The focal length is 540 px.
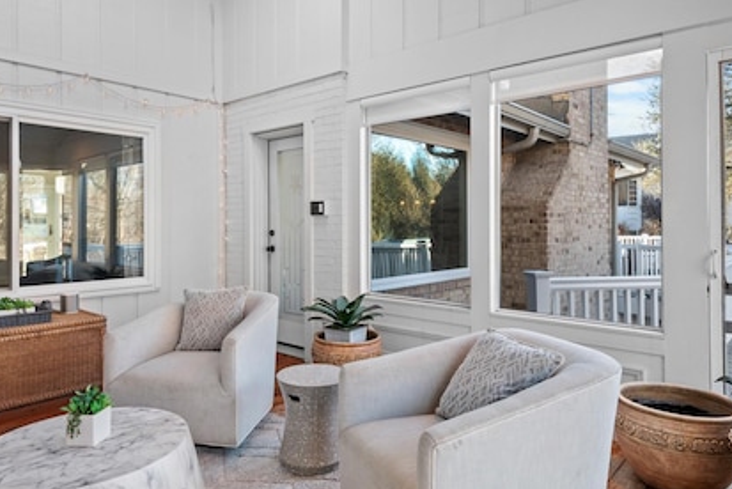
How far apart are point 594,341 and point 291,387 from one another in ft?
5.97

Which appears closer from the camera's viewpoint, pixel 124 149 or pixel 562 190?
pixel 562 190

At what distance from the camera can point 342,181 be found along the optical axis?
14.4 ft

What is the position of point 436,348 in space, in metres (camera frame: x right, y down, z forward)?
(0.30, 0.44, 2.31)

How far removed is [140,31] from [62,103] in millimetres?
1000

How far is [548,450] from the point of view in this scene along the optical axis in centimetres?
162

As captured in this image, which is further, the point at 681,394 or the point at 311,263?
the point at 311,263

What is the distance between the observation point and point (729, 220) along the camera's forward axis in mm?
2841

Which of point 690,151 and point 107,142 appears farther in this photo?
point 107,142

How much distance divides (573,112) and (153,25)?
144 inches

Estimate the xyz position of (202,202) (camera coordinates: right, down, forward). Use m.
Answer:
(-1.61, -0.41, 5.19)

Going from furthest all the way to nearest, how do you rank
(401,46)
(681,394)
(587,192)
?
(401,46) → (587,192) → (681,394)

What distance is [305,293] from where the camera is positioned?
15.3 feet

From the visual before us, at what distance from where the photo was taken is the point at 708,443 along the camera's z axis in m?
2.28

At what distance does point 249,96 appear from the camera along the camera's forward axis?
506 centimetres

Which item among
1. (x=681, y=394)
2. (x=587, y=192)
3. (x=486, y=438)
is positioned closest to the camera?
(x=486, y=438)

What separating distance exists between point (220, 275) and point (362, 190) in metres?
1.89

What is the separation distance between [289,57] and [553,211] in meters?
2.63

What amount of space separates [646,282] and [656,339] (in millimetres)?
324

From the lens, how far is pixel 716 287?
2.84 m

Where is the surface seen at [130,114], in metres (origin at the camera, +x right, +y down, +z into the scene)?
(-2.09, -1.15, 4.63)

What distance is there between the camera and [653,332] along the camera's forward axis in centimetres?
304

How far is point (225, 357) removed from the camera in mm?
2732
